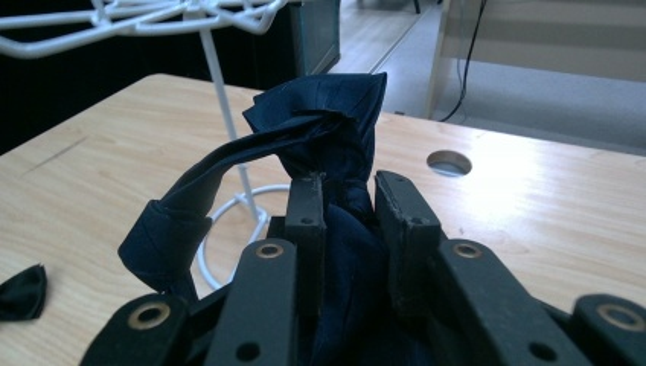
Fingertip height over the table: 0.166m
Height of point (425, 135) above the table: 0.000m
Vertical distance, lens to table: 0.246m
